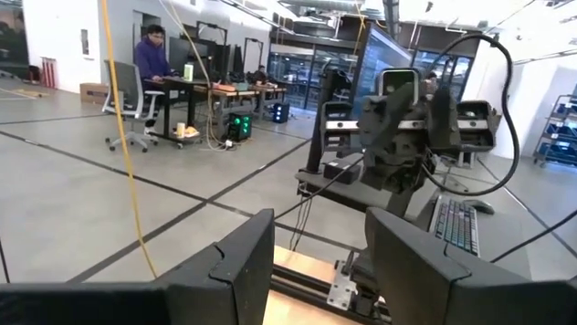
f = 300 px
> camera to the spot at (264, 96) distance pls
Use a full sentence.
Seen from the camera, the spot at (264, 96) lies at a depth of 5.89 m.
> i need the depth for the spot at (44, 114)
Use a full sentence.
Seen from the camera, the spot at (44, 114) lies at a depth of 4.74 m.
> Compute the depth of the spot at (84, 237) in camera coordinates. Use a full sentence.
From the viewpoint of this photo, the spot at (84, 237) is 2.11 m away.
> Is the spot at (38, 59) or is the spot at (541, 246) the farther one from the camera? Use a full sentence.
Depth comparison of the spot at (38, 59) and the spot at (541, 246): the farther is the spot at (38, 59).
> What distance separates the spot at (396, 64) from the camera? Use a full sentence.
The spot at (396, 64) is at a depth of 1.20 m.
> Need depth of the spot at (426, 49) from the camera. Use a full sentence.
The distance between the lens and the spot at (426, 49) is 4.98 m.
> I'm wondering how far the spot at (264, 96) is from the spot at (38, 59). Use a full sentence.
A straight line from the spot at (38, 59) to the spot at (264, 96) would be 4.57 m long.
